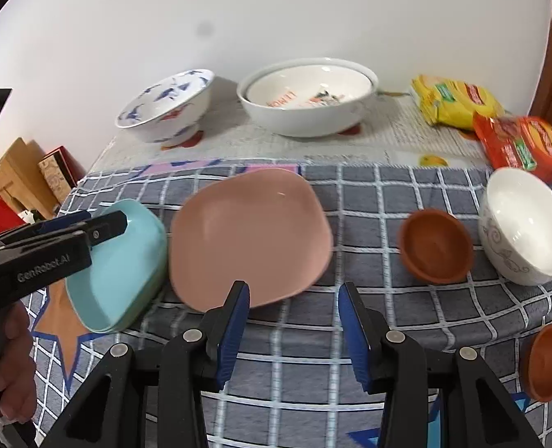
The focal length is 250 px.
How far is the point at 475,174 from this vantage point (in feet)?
0.772

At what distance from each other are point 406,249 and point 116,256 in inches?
12.06

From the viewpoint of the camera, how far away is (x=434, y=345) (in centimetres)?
14.0

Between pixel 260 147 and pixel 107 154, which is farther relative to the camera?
pixel 107 154

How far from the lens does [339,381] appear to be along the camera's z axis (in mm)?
157

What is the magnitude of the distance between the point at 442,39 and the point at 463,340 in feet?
1.532

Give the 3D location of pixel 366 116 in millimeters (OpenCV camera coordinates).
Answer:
(136, -165, 344)

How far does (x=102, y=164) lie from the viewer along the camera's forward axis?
41.1cm

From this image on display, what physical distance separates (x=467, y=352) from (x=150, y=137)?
41.4cm

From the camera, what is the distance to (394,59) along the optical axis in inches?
13.40

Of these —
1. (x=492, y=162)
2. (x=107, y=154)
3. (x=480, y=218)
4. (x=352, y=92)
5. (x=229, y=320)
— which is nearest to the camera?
(x=229, y=320)

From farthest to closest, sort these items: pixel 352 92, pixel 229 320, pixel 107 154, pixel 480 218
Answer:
pixel 107 154 → pixel 352 92 → pixel 480 218 → pixel 229 320

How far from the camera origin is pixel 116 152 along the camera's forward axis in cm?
42.3

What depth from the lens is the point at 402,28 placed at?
0.951ft

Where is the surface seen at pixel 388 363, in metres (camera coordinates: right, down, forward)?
(0.033, 0.042, 0.061)

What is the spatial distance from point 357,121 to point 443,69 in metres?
0.262

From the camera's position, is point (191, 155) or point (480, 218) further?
point (191, 155)

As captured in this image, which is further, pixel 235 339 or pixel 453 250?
pixel 453 250

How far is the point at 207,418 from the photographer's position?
0.153 metres

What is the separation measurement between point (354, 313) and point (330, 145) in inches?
10.36

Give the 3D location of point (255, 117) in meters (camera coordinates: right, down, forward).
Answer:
(-0.027, -0.135, 0.302)

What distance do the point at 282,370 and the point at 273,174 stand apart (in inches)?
7.33

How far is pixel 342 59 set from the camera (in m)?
0.363
